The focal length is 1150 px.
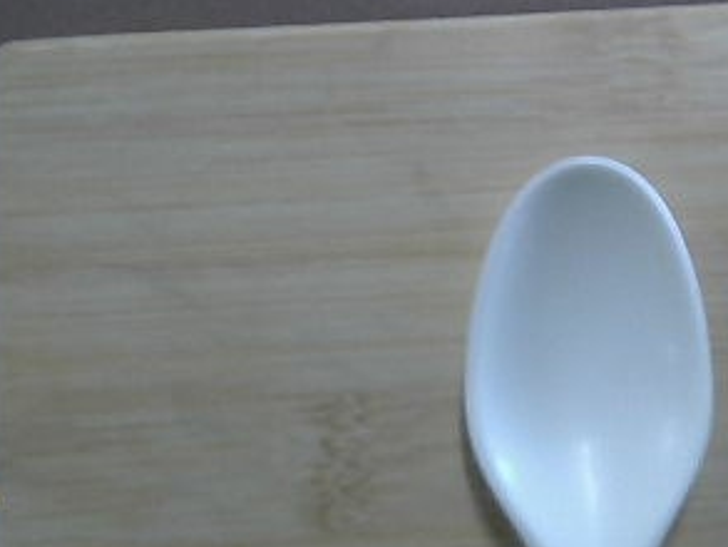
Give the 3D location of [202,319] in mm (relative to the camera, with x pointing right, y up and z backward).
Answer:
(-22, -6, -168)

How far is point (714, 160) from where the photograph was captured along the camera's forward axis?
0.527 feet

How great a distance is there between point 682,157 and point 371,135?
0.045 m

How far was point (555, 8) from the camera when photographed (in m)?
0.178

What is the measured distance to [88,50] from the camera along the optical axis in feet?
0.566

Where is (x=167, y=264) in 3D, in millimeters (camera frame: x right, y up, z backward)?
(-27, 1, -169)

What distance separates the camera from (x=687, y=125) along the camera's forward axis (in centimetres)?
16.2

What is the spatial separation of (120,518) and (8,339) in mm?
30

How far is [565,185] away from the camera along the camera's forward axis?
0.516 feet

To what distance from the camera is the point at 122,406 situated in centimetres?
16.8

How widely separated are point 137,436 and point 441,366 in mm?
43

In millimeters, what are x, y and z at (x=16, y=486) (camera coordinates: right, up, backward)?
(-48, -29, -169)

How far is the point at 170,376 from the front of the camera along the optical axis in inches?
6.60

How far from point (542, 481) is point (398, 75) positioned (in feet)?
0.201

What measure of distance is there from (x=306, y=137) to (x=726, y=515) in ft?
0.264

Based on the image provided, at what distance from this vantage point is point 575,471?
0.153 m

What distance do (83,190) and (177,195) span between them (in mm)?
13

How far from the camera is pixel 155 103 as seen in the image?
0.171 metres
